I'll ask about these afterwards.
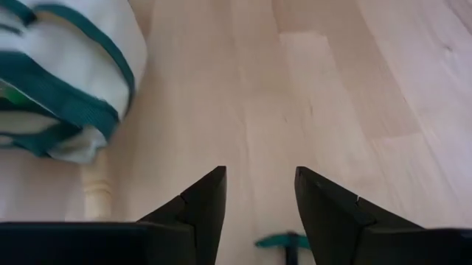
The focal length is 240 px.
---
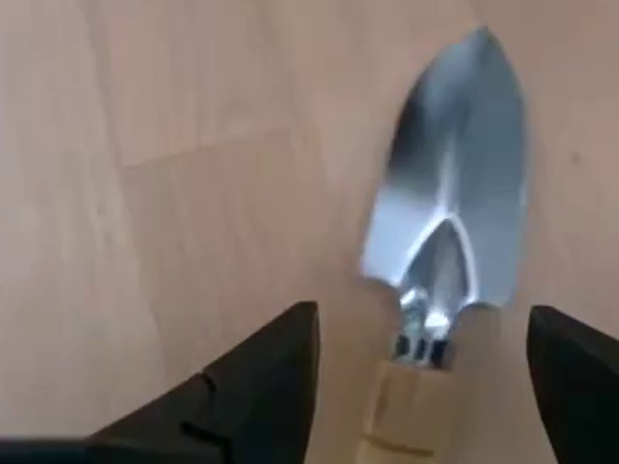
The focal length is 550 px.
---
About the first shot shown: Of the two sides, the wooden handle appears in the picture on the left.
